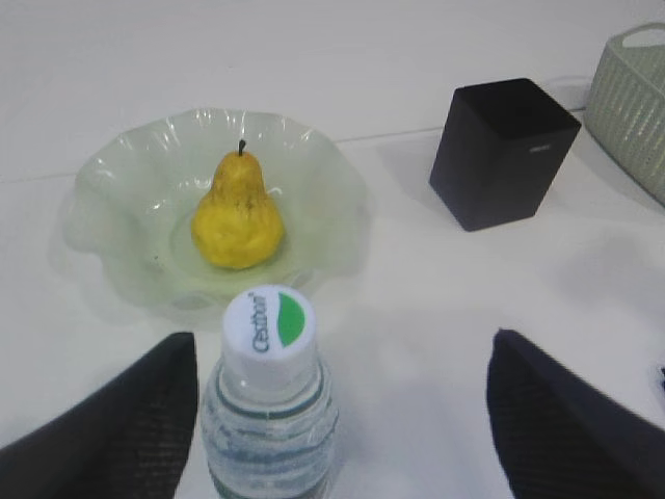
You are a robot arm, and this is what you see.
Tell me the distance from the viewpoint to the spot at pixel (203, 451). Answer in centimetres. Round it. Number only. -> 31
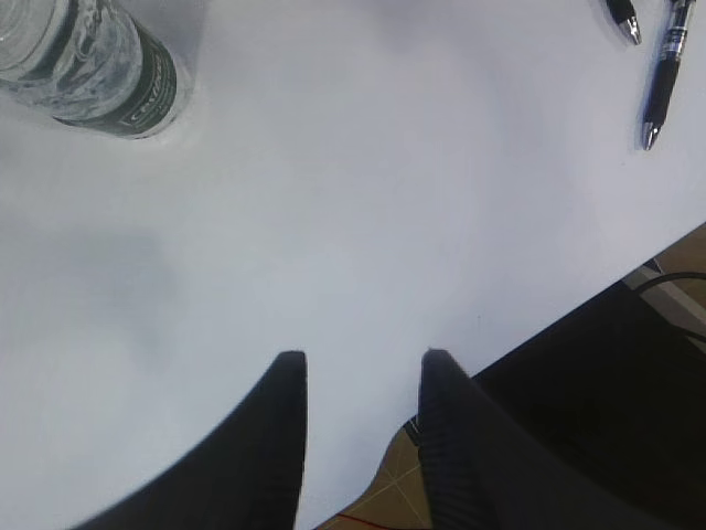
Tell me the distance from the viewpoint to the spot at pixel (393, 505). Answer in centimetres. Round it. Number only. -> 133
